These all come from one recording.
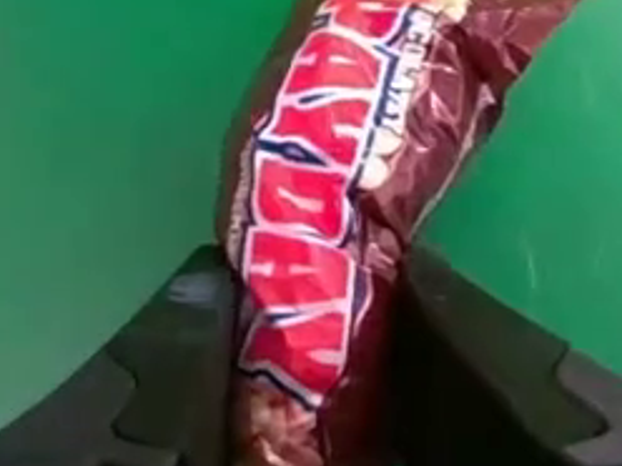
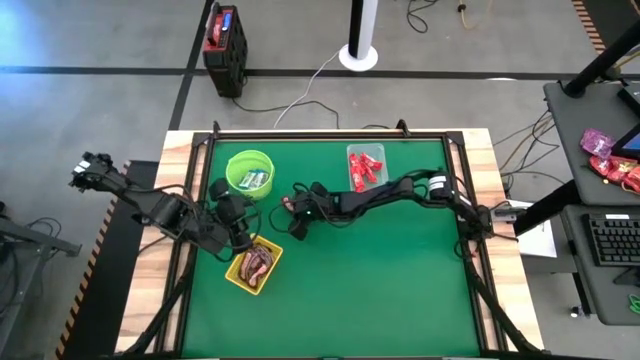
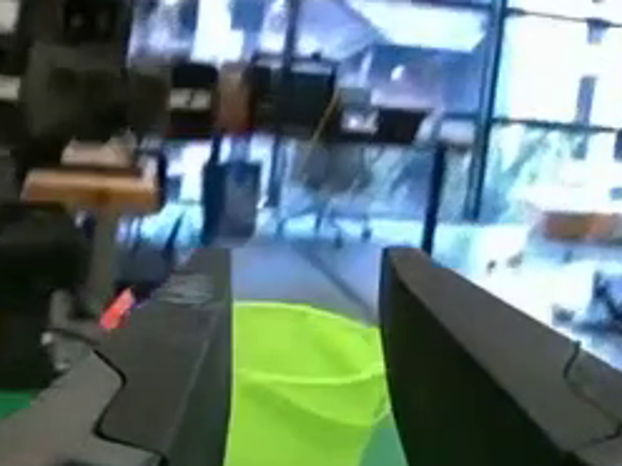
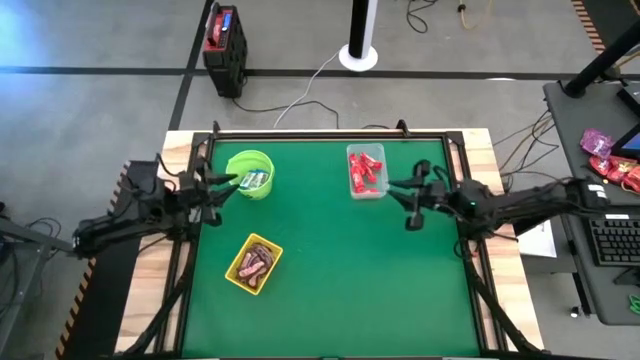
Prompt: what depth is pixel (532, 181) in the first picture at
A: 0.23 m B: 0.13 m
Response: B

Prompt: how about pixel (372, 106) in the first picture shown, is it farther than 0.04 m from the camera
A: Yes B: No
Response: A

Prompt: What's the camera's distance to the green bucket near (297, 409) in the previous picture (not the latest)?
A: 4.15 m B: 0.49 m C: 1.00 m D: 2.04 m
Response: B

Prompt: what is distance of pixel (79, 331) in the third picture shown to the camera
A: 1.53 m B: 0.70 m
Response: B

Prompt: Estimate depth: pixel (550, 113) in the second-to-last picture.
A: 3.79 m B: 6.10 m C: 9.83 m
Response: A

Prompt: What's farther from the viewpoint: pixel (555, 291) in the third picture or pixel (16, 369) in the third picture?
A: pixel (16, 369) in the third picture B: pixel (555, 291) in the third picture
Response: B

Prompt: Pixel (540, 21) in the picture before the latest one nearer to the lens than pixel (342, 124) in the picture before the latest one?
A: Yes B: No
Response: B

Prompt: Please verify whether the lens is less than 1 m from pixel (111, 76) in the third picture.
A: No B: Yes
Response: B

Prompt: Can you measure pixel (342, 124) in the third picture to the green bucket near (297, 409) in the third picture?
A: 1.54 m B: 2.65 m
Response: B

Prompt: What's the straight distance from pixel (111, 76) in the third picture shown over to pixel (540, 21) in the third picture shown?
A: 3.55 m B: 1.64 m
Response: A

